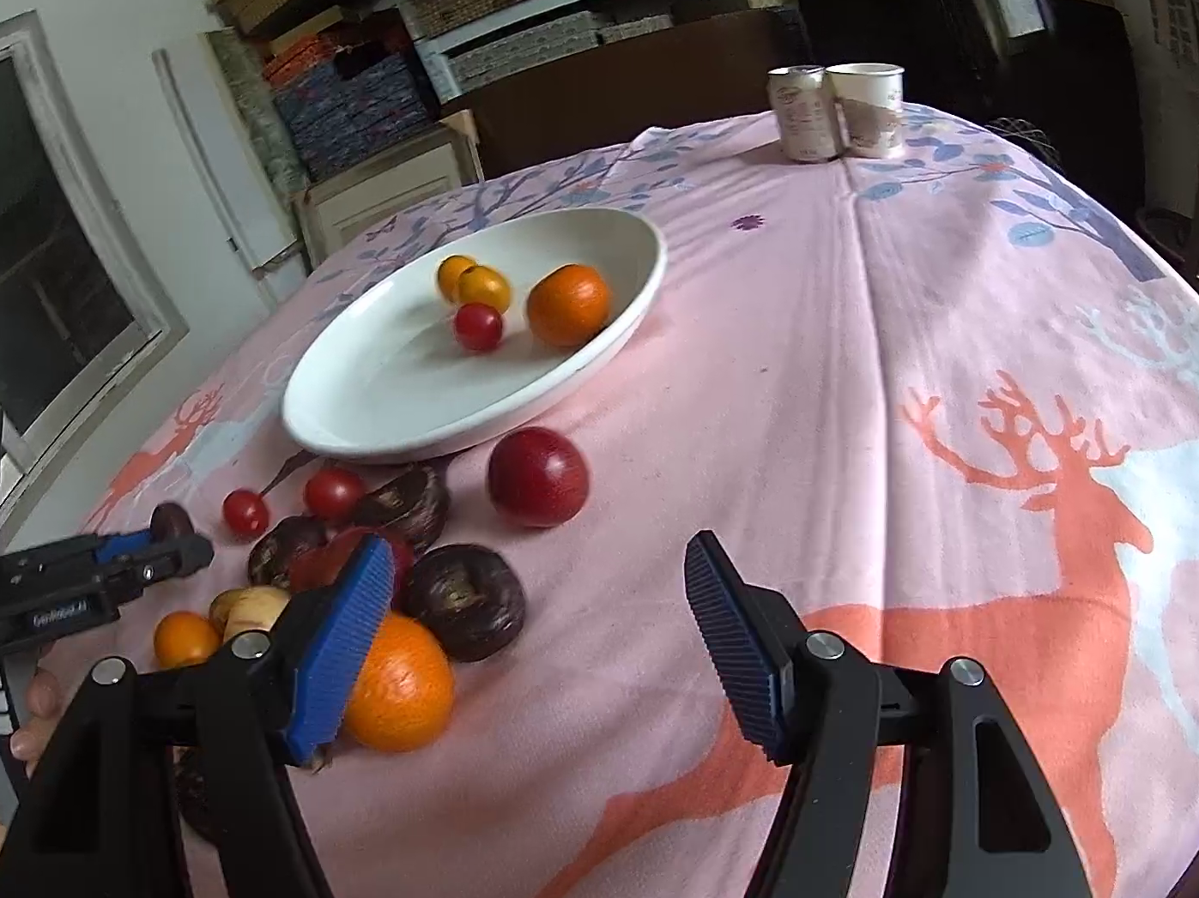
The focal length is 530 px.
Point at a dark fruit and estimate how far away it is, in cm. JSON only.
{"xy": [465, 598], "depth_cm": 16.4}
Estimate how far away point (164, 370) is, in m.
1.144
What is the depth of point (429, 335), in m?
0.367
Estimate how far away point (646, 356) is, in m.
0.268
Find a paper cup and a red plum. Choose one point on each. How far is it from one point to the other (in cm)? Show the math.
Paper cup: at (873, 109), depth: about 34.2 cm
Red plum: at (538, 478), depth: about 18.8 cm
Gap across the image: about 40.9 cm
Depth gap = 34.2 - 18.8 = 15.4 cm
Straight-line distance = sqrt(gap across the image^2 + depth gap^2) = sqrt(40.9^2 + 15.4^2) = 43.7 cm
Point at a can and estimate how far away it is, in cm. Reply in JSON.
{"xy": [800, 113], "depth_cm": 38.6}
